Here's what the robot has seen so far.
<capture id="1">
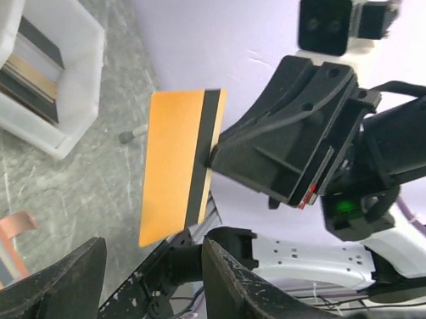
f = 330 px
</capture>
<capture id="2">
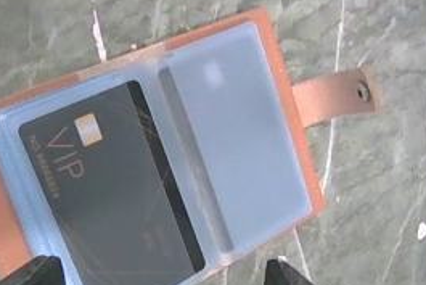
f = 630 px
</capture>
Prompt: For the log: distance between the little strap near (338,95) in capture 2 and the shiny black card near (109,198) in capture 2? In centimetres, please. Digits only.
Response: 12.5

